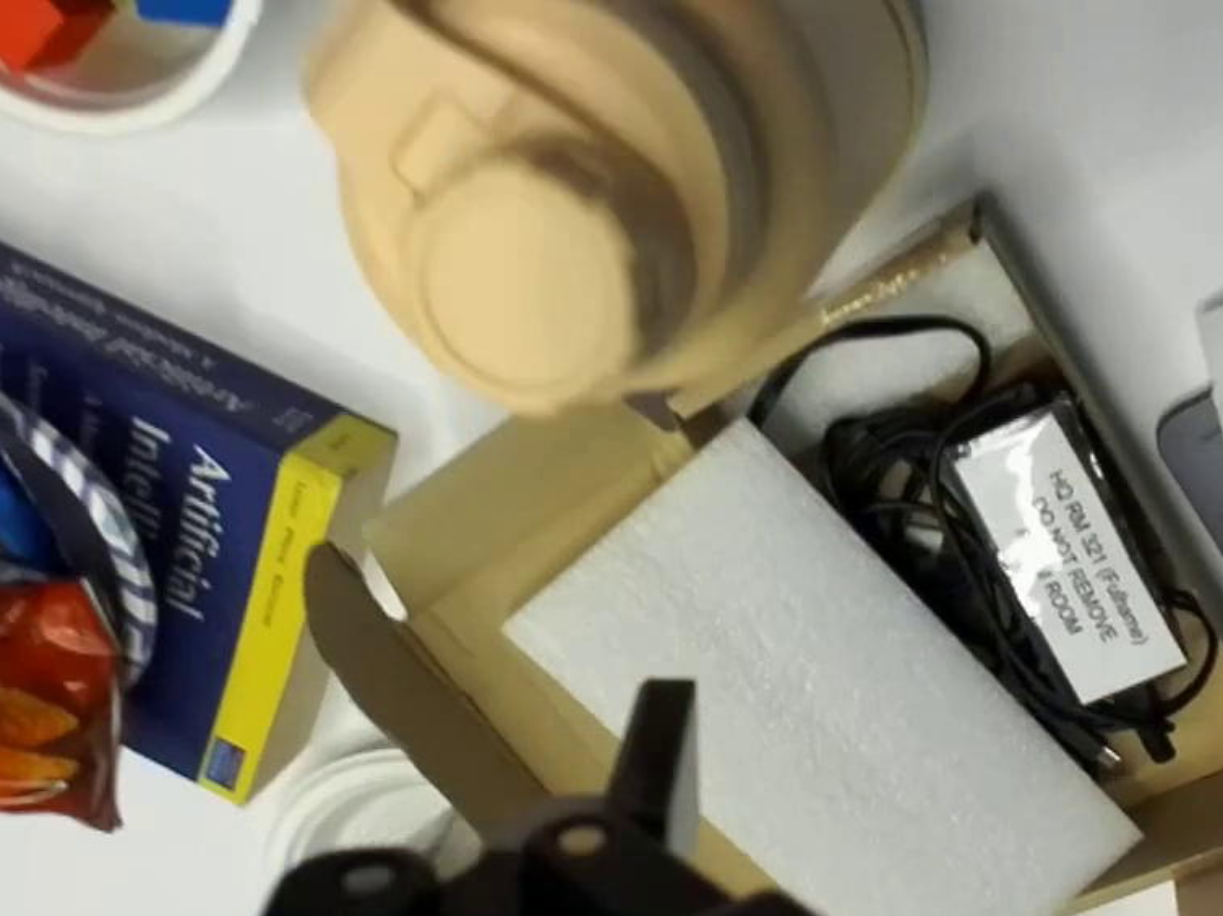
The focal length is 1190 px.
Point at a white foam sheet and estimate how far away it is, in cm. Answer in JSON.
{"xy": [819, 715], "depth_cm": 43.9}
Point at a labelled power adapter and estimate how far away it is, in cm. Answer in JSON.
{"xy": [1076, 558], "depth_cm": 40.2}
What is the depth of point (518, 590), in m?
0.424
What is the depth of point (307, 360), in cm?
48.2
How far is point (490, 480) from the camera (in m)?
0.404
